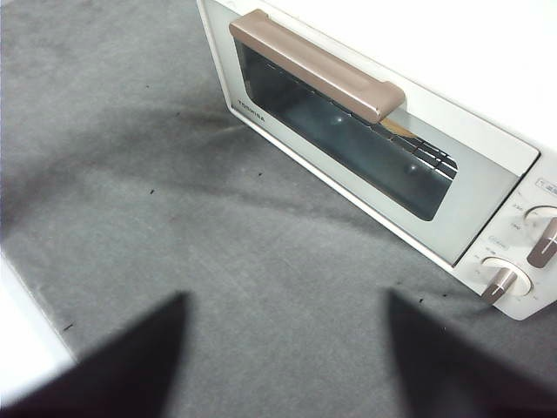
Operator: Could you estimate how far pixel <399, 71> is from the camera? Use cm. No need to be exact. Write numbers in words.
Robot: twenty-four centimetres
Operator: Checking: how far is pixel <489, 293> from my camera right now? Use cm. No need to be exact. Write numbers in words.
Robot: twenty-nine centimetres
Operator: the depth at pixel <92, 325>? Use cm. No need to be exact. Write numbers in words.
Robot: thirty-eight centimetres
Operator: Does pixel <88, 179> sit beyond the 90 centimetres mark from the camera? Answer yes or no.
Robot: no
